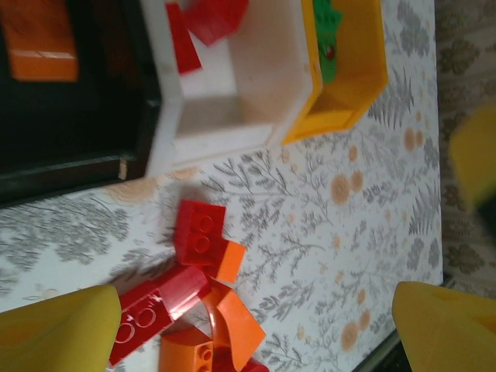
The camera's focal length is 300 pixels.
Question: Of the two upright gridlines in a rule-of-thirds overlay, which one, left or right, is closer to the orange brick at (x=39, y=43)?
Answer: left

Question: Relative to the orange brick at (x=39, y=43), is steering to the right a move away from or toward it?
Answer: away from

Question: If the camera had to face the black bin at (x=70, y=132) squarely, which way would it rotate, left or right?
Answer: left

